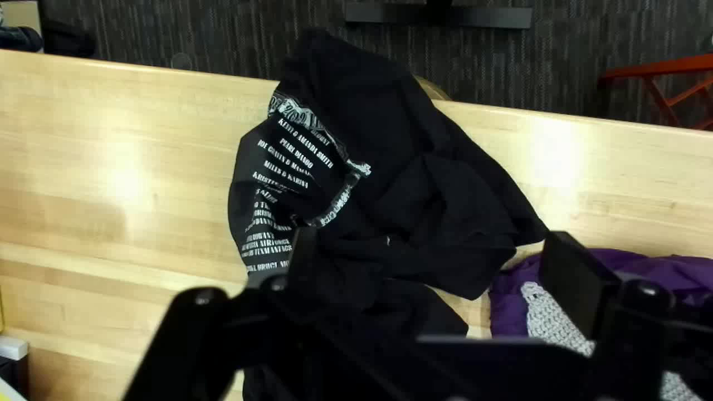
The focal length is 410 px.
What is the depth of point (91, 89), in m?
0.53
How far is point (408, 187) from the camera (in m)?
0.43
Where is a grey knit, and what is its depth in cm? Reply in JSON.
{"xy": [550, 326], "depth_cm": 43.4}
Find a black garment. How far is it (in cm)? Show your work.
Position in the image: (360, 166)
Endpoints: (252, 129), (499, 267)
Size in pixels = sqrt((499 - 252)^2 + (267 - 129)^2) = 283 px
Real size ≈ 30.7 cm
Distance = focal length * real size / size in pixels = 410 * 30.7 / 283 = 44.5 cm
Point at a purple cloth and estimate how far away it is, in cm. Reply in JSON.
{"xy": [682, 273], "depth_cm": 40.8}
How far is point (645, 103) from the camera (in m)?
1.37
